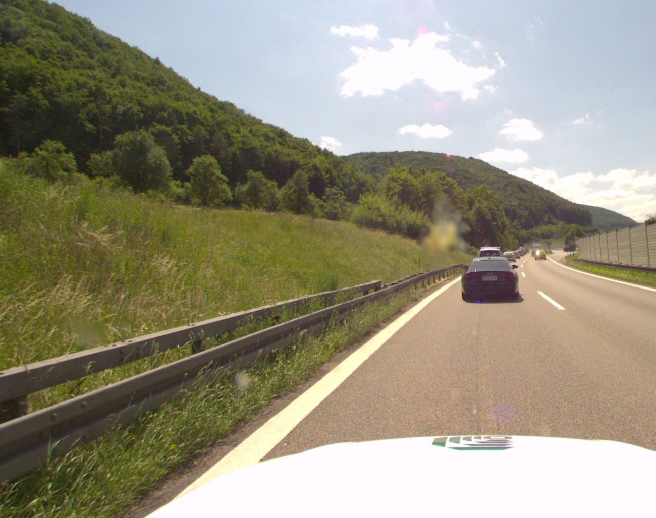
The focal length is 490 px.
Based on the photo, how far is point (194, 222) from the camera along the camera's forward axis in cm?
1944

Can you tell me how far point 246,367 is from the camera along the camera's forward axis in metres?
5.78

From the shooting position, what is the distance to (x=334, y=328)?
8697mm

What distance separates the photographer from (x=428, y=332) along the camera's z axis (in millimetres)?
9319

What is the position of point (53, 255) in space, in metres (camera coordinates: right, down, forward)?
(-4.27, -0.06, 9.66)

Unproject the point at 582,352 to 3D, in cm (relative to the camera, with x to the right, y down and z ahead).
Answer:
(377, 141, 666)

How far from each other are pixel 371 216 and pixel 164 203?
143 ft

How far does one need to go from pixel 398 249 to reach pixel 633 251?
18.9 meters

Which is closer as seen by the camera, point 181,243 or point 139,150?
point 181,243

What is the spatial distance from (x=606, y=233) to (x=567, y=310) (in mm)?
30622

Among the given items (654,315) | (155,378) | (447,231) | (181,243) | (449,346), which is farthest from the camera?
(447,231)

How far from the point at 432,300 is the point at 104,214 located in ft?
30.8

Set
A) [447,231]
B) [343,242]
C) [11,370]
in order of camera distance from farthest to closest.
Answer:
1. [447,231]
2. [343,242]
3. [11,370]

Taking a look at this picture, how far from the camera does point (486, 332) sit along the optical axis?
29.5 ft

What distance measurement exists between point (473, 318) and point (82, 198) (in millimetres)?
9789

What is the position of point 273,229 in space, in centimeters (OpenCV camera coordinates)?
(-227, -139, 2493)

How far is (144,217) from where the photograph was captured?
1578cm

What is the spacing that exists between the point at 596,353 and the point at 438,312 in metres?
6.08

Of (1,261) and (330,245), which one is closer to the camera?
(1,261)

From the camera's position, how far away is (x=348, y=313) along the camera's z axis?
29.3ft

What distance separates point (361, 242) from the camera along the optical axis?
3485 centimetres

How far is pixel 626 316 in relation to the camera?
991 centimetres

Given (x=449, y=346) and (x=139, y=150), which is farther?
(x=139, y=150)
